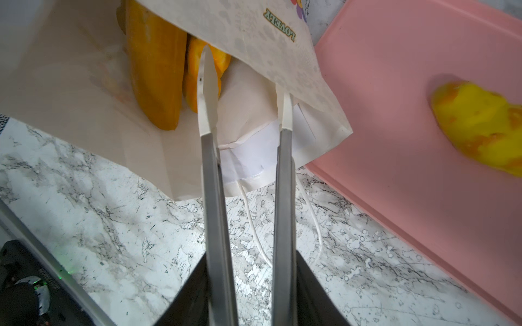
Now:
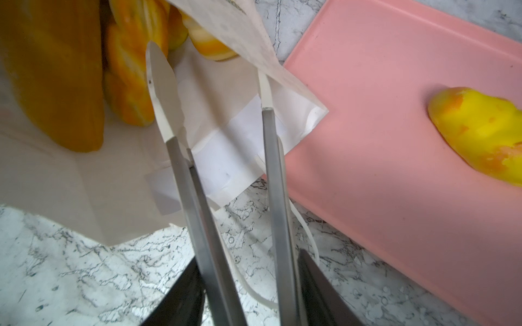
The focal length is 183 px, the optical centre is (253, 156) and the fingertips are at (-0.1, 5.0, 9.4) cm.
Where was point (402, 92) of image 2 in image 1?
[410, 82]
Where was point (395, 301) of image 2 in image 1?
[370, 240]
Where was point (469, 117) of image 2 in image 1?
[458, 110]
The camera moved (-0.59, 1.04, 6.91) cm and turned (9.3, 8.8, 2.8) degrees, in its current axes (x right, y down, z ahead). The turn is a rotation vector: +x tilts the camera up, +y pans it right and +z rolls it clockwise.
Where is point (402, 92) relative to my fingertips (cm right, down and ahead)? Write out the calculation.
Same point in image 1: (410, 82)
Lens distortion: small
Corrected for the turn = (410, 82) rotated by (-9.3, -8.8, -2.8) degrees = (358, 115)
Shift in x = 358 - 402 = -44 px
Pixels from centre = 358 - 253 = 105 px
Depth = (focal length * move right - pixels from centre * move ahead) / shift = (183 * (-0.59) - 105 * 6.91) / (-44) = (-107.97 - 725.55) / (-44) = -833.52 / (-44) = 18.9 cm
Right of the camera ~ 15.5 cm
Down from the camera ~ -6.3 cm
Offset = (right, down, depth) - fingertips = (15.5, -6.3, 18.9) - (-0.1, 5.0, 9.4) = (15.6, -11.3, 9.5) cm
Between the fingers? no
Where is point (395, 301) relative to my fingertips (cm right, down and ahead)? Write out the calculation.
Same point in image 1: (370, 240)
Lens distortion: small
Corrected for the turn = (370, 240) rotated by (-9.3, -8.8, -2.8) degrees = (346, 264)
Shift in x = 346 - 395 = -49 px
Pixels from centre = 346 - 253 = 93 px
Depth = (focal length * move right - pixels from centre * move ahead) / shift = (183 * (-0.59) - 93 * 6.91) / (-49) = (-107.97 - 642.63) / (-49) = -750.6 / (-49) = 15.3 cm
Right of the camera ~ 11.9 cm
Down from the camera ~ 11.4 cm
Offset = (right, down, depth) - fingertips = (11.9, 11.4, 15.3) - (-0.1, 5.0, 9.4) = (12.0, 6.4, 5.9) cm
Between the fingers? no
